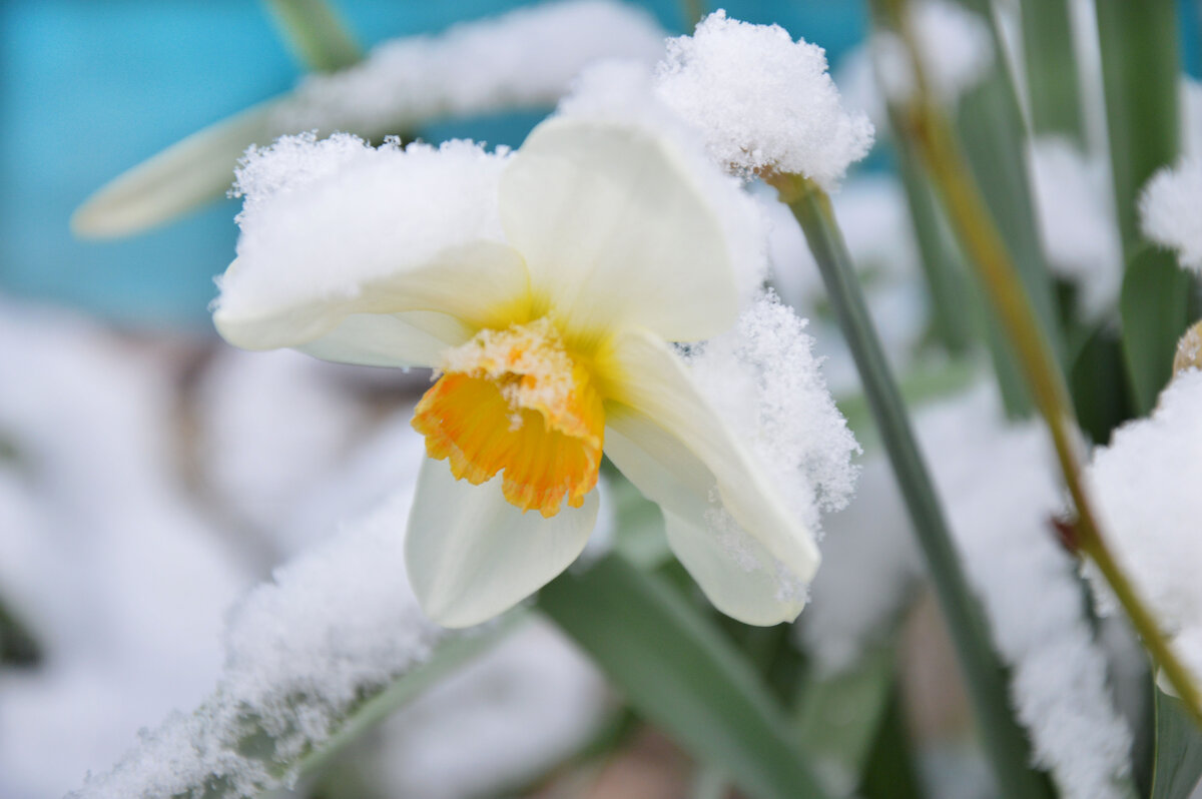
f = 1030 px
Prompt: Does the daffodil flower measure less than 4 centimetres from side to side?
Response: nope

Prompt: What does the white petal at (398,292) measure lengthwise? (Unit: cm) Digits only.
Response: 3.6

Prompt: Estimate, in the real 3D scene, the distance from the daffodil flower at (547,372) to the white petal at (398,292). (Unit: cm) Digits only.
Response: 2.0

